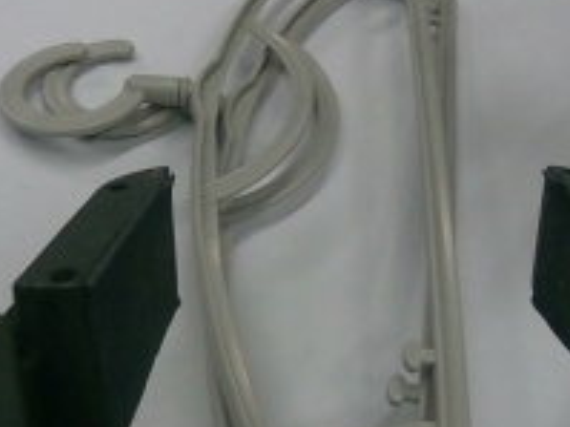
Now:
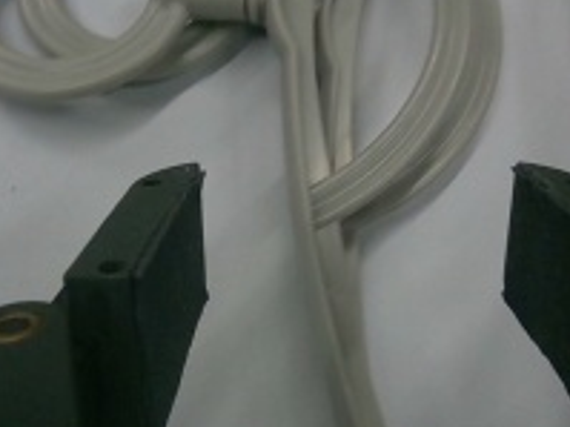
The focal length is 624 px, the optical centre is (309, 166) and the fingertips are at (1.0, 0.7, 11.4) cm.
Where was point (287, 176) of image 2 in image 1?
[191, 190]
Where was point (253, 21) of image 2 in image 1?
[183, 106]
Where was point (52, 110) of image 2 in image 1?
[53, 149]
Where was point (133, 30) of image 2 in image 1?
[110, 104]
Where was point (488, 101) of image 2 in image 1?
[327, 165]
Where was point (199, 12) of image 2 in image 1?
[151, 99]
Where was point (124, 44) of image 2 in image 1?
[104, 110]
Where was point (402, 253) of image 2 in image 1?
[260, 240]
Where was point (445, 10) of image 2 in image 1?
[296, 101]
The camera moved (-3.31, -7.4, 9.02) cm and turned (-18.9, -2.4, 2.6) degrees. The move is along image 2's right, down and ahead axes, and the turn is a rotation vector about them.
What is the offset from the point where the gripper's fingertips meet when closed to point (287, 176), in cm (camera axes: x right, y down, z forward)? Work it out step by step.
In image 1: (191, 190)
Lens distortion: small
Without the rotation = (191, 190) rotated by (18.9, 2.4, -2.6) degrees = (210, -15)
Shift in y = -15 − 176 = -191 px
Pixels from centre = -15 − 166 = -181 px
Depth = (focal length × move down − pixels from centre × move ahead) / shift = (624 × (-7.4) − (-181) × 9.02) / (-191) = (-4617.6 − (-1632.62)) / (-191) = -2984.98 / (-191) = 15.6 cm
Right of the camera = (x − centre x) × depth / focal length = (287 − 309) × 15.6 / 624 = -0.5 cm
Down from the camera = (y − centre y) × depth / focal length = (176 − 166) × 15.6 / 624 = 0.2 cm
From the fingertips = (right, down, depth) − fingertips = (-0.5, 0.2, 15.6) − (1.0, 0.7, 11.4) = (-1.5, -0.5, 4.2) cm
Between the fingers? no
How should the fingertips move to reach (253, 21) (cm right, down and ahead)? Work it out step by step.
In image 1: (183, 106)
Lens distortion: small
Without the rotation = (183, 106) rotated by (18.9, 2.4, -2.6) degrees = (192, -109)
Shift in y = -109 − 21 = -130 px
Pixels from centre = -109 − 166 = -275 px
Depth = (focal length × move down − pixels from centre × move ahead) / shift = (624 × (-7.4) − (-275) × 9.02) / (-130) = (-4617.6 − (-2480.5)) / (-130) = -2137.1 / (-130) = 16.4 cm
Right of the camera = (x − centre x) × depth / focal length = (253 − 309) × 16.4 / 624 = -1.5 cm
Down from the camera = (y − centre y) × depth / focal length = (21 − 166) × 16.4 / 624 = -3.8 cm
From the fingertips = (right, down, depth) − fingertips = (-1.5, -3.8, 16.4) − (1.0, 0.7, 11.4) = (-2.5, -4.5, 5.0) cm
Between the fingers? no
